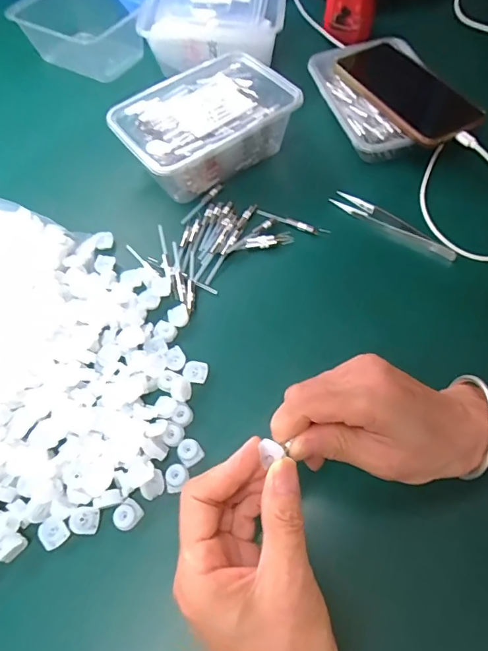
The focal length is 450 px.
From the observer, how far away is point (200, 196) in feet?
1.486

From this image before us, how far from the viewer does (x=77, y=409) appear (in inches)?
13.05

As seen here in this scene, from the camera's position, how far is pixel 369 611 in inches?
10.91

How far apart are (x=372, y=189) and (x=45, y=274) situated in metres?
0.321

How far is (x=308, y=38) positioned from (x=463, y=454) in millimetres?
573

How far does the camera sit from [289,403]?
9.58 inches

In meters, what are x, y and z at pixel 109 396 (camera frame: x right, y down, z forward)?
(-0.101, 0.053, 0.341)

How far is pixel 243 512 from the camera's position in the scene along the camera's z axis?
0.864 ft

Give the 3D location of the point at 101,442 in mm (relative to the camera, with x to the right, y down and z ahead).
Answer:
(-102, 83, 325)

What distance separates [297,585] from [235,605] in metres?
0.029

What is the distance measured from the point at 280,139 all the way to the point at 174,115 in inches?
4.58

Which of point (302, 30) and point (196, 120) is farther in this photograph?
point (302, 30)

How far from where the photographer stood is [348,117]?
0.468 meters

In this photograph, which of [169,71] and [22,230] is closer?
[22,230]

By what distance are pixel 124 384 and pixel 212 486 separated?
140 millimetres

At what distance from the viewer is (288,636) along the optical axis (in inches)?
7.81

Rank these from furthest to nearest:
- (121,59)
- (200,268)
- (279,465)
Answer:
(121,59), (200,268), (279,465)

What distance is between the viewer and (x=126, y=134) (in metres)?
0.423

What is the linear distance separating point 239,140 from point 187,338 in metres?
0.197

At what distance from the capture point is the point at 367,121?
45.7 centimetres

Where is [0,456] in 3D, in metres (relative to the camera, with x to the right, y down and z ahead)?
(-0.167, 0.090, 0.314)

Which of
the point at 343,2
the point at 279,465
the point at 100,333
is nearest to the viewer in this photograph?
the point at 279,465

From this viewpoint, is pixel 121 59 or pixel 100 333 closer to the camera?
pixel 100 333
